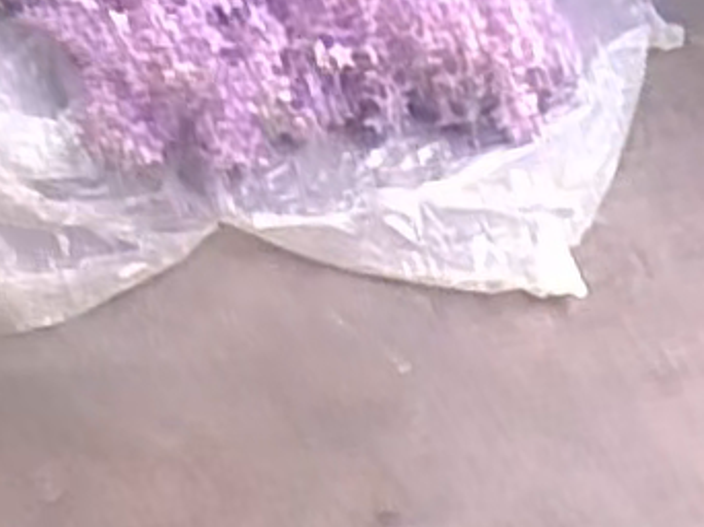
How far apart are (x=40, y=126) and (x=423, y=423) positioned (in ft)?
1.749

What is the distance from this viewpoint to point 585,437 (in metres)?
1.371

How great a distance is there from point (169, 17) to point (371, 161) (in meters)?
0.275

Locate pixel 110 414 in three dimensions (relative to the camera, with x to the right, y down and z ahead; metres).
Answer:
(-0.224, 0.140, 1.323)

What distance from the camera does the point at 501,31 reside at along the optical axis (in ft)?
5.366

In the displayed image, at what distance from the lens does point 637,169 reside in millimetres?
1666

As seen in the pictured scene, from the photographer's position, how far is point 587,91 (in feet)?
5.591

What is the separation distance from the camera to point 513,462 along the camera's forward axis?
134.4 centimetres

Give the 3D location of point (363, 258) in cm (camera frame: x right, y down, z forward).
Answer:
(1.2, -0.5, 148.4)

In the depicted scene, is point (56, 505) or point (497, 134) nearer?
point (56, 505)

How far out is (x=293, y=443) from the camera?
1.331 metres

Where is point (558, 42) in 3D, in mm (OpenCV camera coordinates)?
(251, -268, 1727)

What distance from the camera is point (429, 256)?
4.886 ft

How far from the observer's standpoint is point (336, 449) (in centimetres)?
132.8

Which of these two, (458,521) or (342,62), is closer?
(458,521)

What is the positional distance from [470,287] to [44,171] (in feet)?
1.511

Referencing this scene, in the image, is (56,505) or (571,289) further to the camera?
(571,289)

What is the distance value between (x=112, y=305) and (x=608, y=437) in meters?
0.503

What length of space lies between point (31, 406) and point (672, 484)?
0.604 m

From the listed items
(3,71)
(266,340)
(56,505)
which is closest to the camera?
(56,505)

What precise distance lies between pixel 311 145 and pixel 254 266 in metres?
0.197

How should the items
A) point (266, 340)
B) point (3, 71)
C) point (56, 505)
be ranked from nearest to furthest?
point (56, 505) → point (266, 340) → point (3, 71)

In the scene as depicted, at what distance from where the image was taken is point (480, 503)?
1.300m
